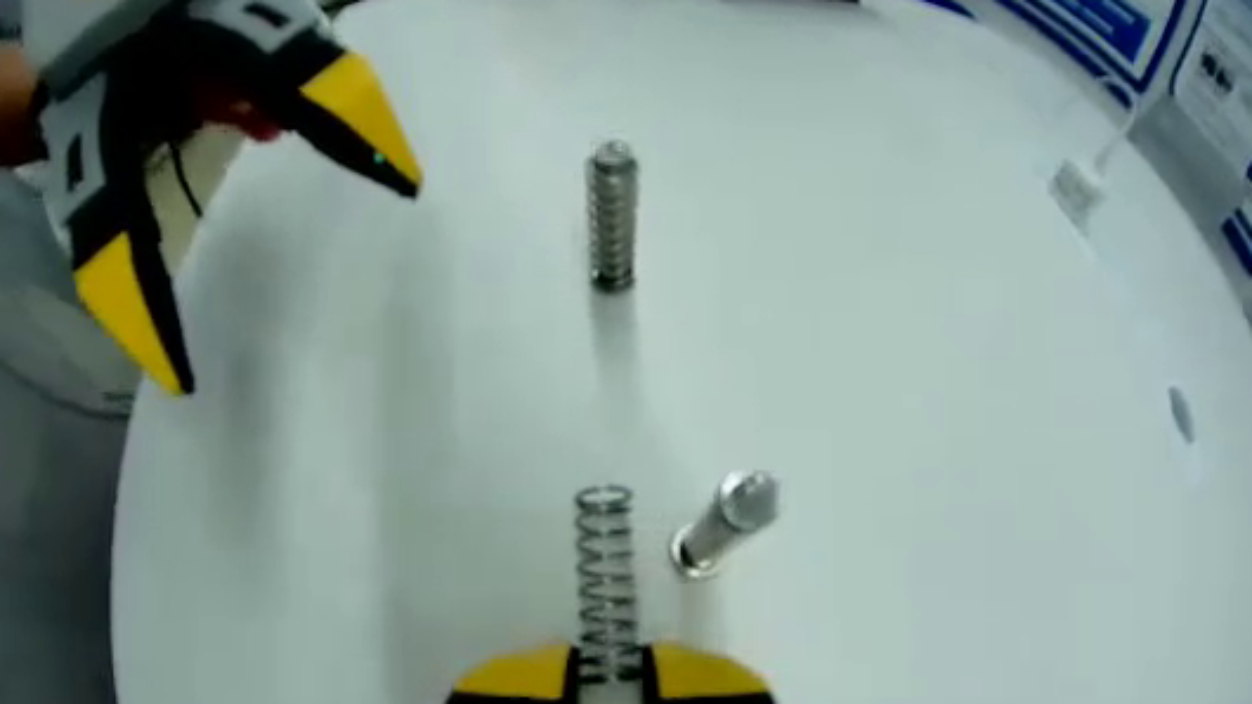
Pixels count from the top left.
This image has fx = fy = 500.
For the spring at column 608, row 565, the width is 16 millimetres.
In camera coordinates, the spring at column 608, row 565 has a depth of 135 millimetres.
